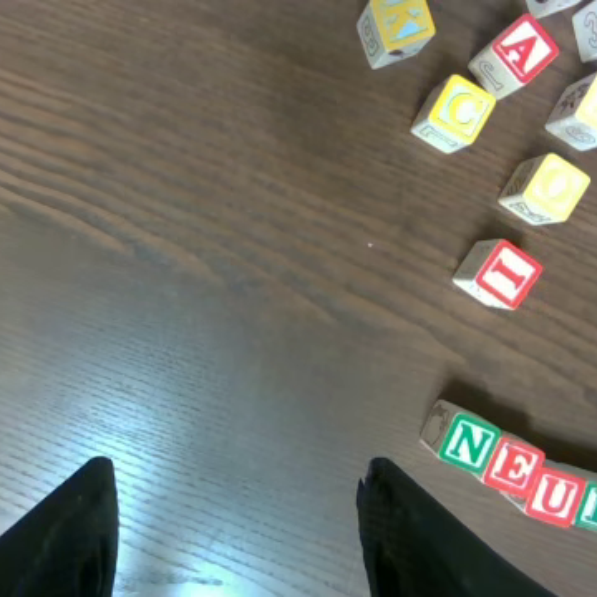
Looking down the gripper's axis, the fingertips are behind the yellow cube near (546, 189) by 0.229 m.
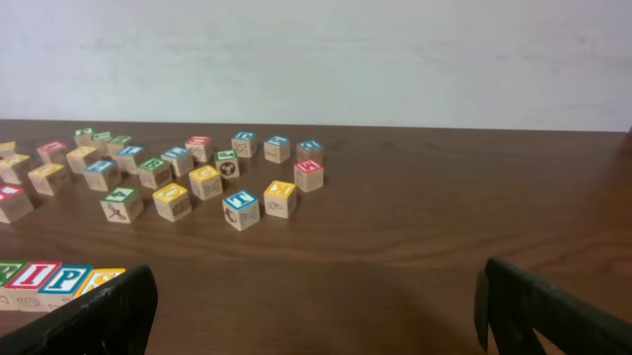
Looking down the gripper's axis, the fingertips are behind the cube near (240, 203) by 0.236 m.
